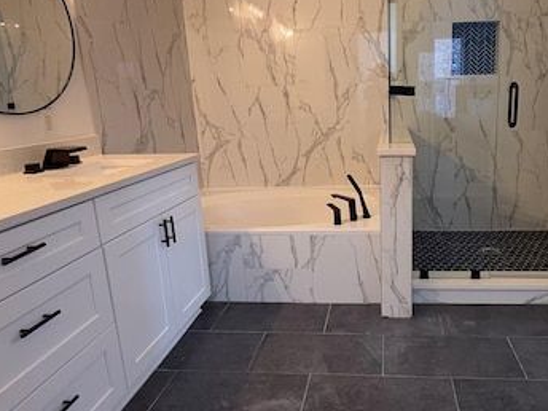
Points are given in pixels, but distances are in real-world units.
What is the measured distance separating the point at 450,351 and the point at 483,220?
1627 mm

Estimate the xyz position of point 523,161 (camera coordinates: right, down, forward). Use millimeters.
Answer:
(1986, -347, 2894)

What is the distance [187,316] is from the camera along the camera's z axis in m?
2.22

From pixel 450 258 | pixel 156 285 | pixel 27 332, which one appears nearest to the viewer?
pixel 27 332

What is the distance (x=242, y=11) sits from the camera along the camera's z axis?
3.14 m

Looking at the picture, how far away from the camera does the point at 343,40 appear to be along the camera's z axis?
118 inches

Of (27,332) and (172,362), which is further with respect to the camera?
(172,362)

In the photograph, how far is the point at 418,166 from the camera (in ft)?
10.1

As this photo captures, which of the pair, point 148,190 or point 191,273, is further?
point 191,273

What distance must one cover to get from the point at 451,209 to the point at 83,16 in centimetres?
278

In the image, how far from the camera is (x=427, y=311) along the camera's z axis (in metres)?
2.18

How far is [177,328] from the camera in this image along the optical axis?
213 cm

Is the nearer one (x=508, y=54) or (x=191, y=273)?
(x=191, y=273)

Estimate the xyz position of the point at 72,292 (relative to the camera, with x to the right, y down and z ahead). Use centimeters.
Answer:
(-61, 27, 147)

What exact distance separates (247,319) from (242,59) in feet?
6.49

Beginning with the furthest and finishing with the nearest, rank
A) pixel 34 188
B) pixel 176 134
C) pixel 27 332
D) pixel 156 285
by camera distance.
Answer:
pixel 176 134 > pixel 156 285 > pixel 34 188 > pixel 27 332

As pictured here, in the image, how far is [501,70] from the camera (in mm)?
2780

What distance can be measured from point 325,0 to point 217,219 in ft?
5.98

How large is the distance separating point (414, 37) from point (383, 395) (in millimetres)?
2464

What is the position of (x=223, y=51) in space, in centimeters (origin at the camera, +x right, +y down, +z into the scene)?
(-35, -121, 325)

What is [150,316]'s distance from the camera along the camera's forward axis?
189cm

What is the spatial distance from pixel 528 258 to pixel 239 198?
213cm

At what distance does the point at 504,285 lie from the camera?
2.11 metres
